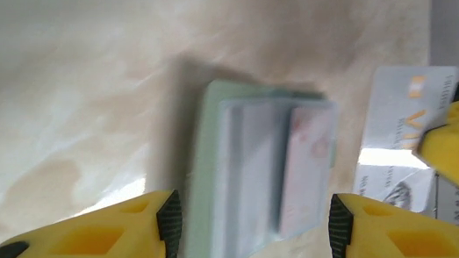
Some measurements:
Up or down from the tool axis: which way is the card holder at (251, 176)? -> down
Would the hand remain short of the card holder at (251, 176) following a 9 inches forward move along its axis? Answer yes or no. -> no
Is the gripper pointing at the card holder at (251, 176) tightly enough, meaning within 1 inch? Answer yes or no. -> no
